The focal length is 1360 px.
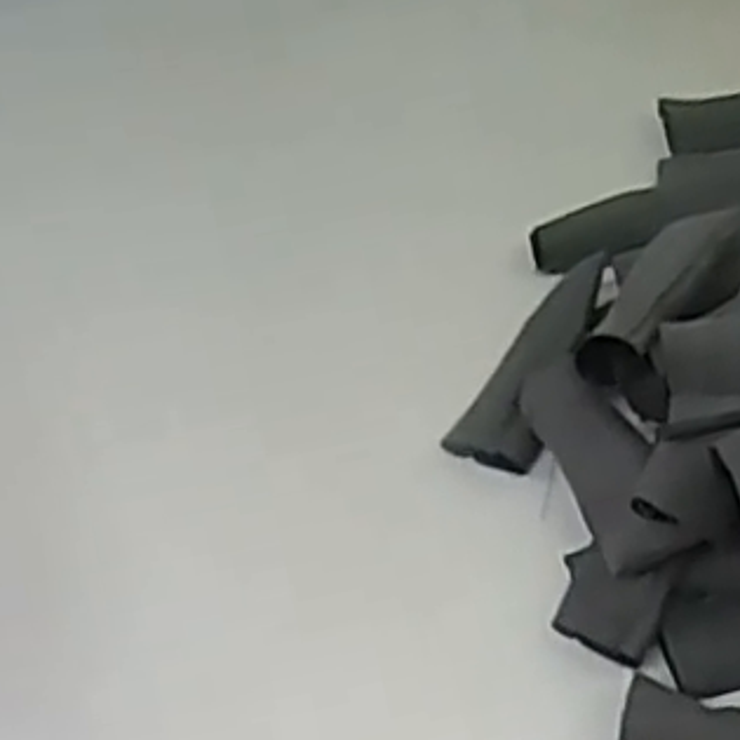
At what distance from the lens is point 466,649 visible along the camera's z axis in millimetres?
518

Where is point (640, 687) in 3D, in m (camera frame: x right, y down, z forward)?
(0.096, 0.112, 0.471)

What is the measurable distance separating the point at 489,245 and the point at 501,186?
3.8cm

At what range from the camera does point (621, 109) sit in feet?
2.341

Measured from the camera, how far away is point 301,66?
81.5cm

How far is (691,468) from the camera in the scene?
0.478 m

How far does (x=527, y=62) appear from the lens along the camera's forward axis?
751 millimetres

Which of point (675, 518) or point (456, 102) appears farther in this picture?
point (456, 102)

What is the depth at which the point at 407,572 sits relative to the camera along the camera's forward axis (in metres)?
0.549

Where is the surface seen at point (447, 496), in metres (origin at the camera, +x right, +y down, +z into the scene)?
(0.033, 0.053, 0.570)

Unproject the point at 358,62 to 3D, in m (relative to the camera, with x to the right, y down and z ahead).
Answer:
(-0.005, -0.173, 0.794)

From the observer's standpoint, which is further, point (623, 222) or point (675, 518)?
point (623, 222)

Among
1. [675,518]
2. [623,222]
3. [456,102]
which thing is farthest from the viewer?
[456,102]

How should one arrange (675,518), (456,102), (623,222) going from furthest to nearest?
(456,102)
(623,222)
(675,518)

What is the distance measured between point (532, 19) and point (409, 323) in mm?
237

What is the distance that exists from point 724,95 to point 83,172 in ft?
1.161

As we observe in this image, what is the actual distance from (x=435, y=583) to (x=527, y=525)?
4.5 cm

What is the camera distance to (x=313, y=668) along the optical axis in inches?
20.85

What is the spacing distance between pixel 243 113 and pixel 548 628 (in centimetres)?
39.5

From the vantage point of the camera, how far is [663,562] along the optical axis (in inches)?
19.71

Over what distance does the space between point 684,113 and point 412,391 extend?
0.224 metres

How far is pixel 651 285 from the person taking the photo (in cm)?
53.8
